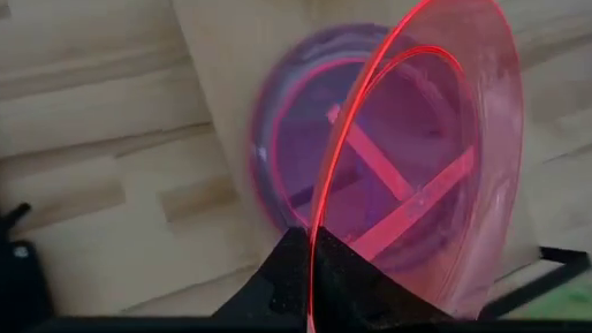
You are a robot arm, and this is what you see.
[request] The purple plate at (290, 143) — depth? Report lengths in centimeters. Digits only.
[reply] 22.5
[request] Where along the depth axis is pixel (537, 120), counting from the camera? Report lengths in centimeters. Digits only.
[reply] 47.8
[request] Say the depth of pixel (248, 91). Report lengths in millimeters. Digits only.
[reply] 225
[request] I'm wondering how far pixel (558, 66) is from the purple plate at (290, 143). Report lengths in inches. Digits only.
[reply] 17.5
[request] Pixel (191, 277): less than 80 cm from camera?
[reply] yes
